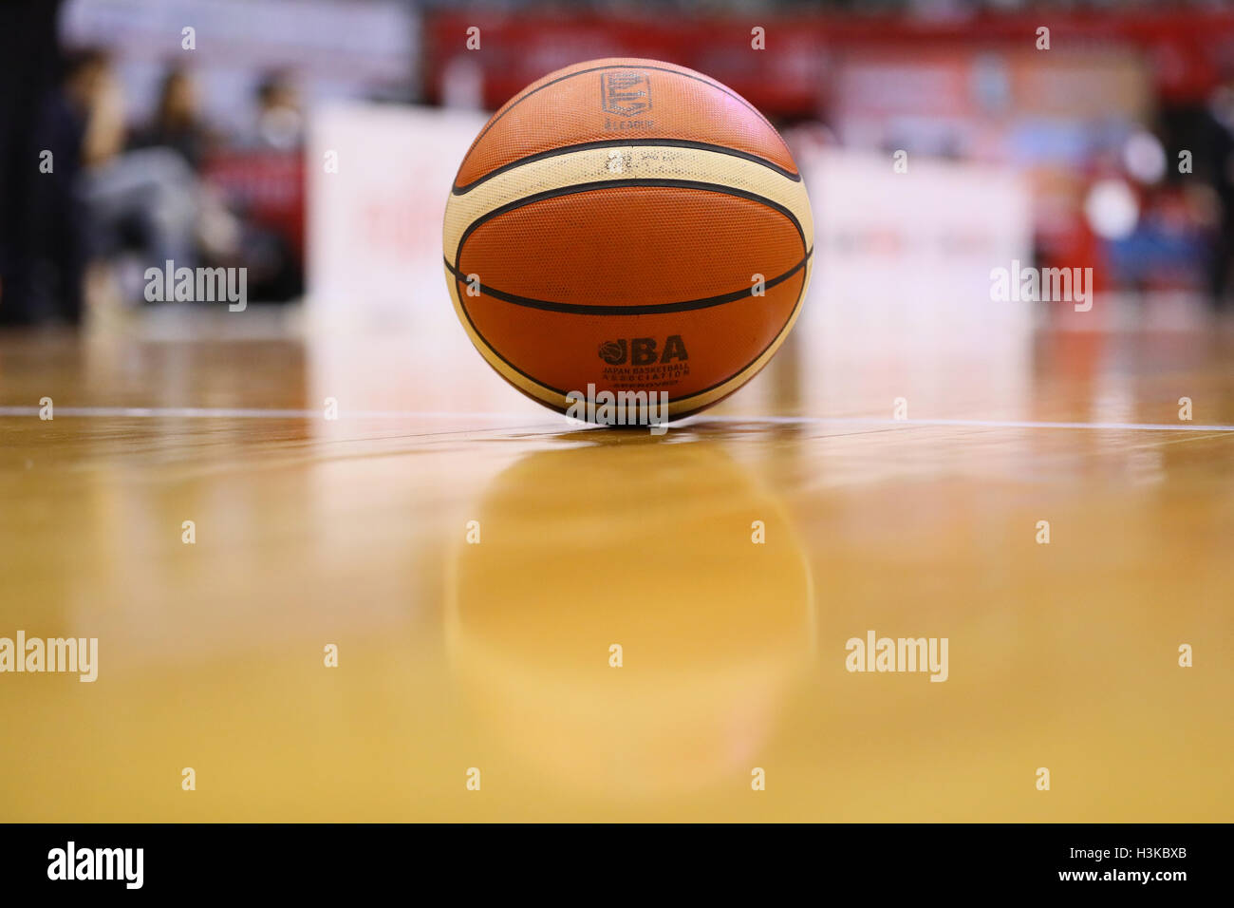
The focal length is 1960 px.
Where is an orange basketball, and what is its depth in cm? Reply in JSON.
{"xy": [627, 237], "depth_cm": 127.9}
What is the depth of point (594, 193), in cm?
127.7
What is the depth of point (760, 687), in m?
0.81
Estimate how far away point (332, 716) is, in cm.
79.0
